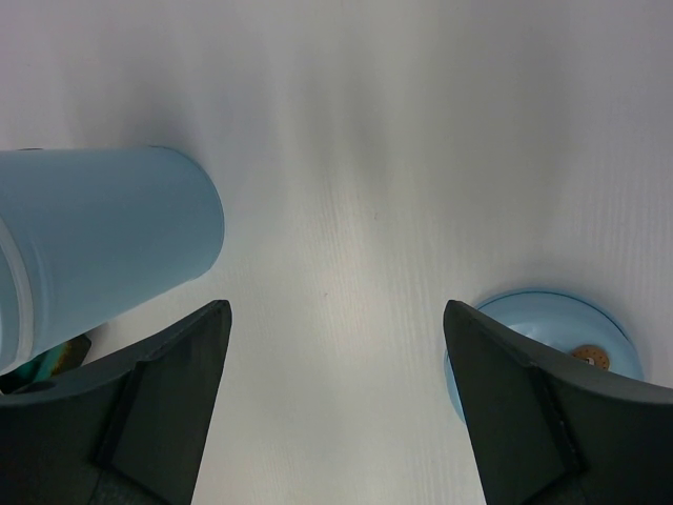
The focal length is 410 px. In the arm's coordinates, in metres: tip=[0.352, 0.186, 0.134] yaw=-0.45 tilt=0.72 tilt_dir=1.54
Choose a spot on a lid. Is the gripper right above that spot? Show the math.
Lid: pixel (15, 288)
Where the gripper would land: (403, 245)
Offset right in the picture ~ -0.130 m
Offset up in the picture ~ 0.004 m
Picture right, in the arm's axes = (cos(yaw), sin(yaw)) = (cos(-0.45), sin(-0.45)) = (0.900, -0.435)
Picture up, in the arm's axes = (-sin(yaw), cos(yaw)) = (0.435, 0.900)
Move = offset right * picture right + offset up * picture up = -0.130 * (0.900, -0.435) + 0.004 * (0.435, 0.900) = (-0.115, 0.060) m
Goal = tip + move = (0.352, 0.186) + (-0.115, 0.060) = (0.237, 0.246) m
Length of the move = sqrt((-0.115)**2 + 0.060**2) = 0.130 m
Lined up (within 0.02 m)? 0.130 >= 0.02, so no
